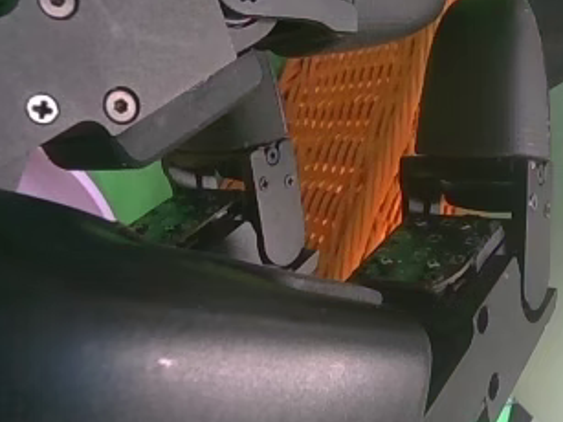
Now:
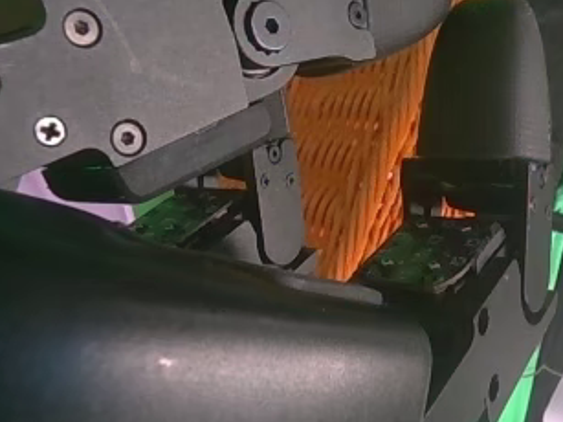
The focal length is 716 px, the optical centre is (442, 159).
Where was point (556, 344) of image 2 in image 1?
hidden
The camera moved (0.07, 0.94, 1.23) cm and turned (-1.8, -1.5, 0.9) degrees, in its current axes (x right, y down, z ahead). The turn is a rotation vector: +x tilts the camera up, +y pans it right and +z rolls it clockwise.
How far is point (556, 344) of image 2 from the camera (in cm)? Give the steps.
Match in image 1: hidden, so can't triangulate
Estimated depth ≈ 123.9 cm
